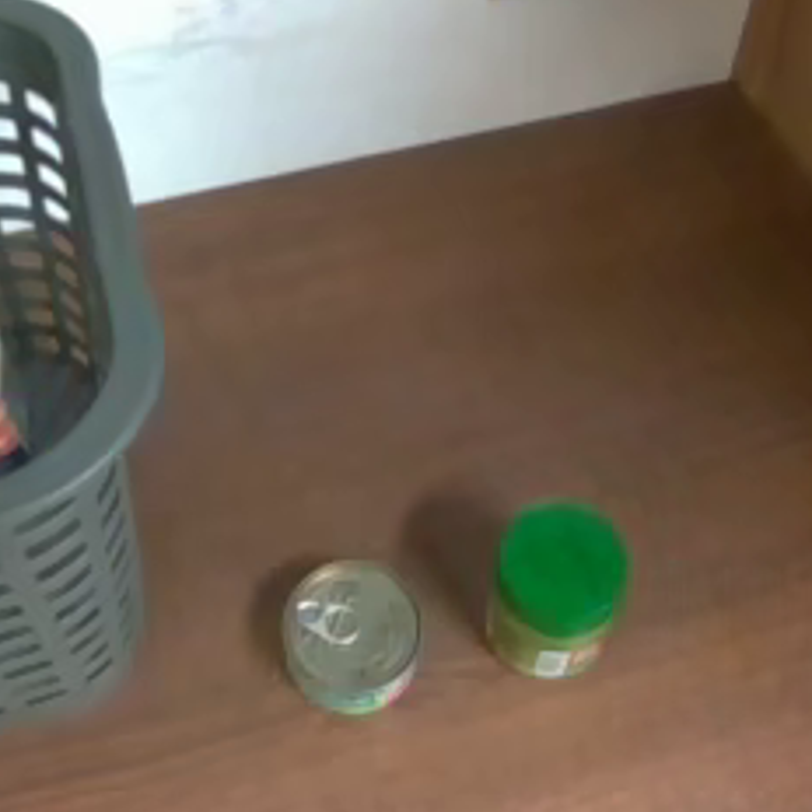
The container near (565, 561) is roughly 6.2 centimeters across.
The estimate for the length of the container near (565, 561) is 9.6 centimeters.
